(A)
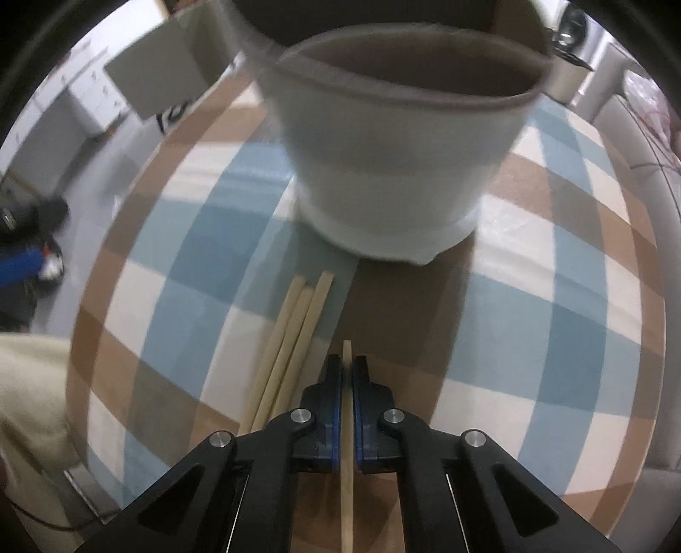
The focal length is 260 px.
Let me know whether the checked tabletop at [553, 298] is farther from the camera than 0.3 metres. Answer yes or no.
No.
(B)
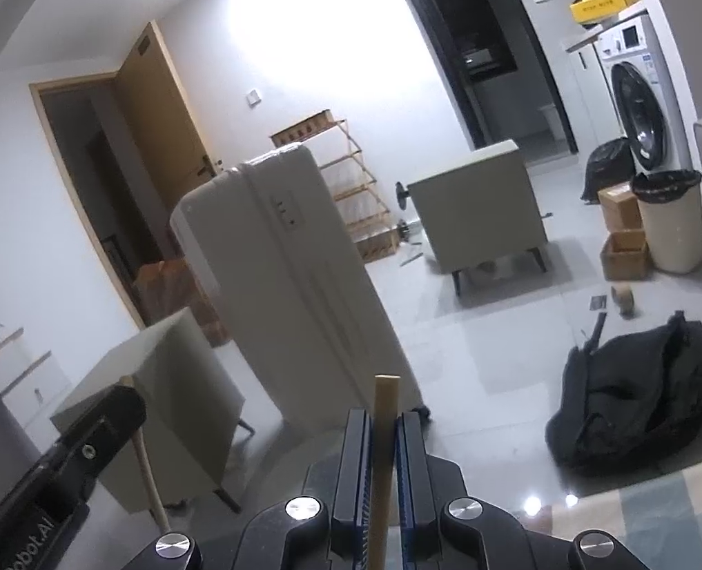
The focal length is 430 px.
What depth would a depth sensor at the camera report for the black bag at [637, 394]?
I'd say 0.678 metres.
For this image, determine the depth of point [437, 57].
The camera is 2.308 metres from point [437, 57].
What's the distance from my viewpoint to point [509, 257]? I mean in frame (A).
Depth: 0.163 metres.
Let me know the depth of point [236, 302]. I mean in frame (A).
That's 0.168 metres.
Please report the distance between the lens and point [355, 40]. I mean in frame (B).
Depth: 2.336 metres.
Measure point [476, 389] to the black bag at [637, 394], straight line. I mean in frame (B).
0.463 metres or so.
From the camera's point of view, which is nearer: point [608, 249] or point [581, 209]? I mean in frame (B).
Point [608, 249] is closest.
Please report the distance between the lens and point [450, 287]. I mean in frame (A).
Its depth is about 0.161 metres.
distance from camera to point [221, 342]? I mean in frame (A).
0.162 metres from the camera.
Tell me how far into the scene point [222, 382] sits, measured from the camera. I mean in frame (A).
Point [222, 382] sits about 0.154 metres away.
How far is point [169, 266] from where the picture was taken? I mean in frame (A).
The camera is 0.180 metres from point [169, 266].
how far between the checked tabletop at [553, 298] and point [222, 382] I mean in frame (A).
roughly 0.245 metres
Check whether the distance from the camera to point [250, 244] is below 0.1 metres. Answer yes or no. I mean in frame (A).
No.
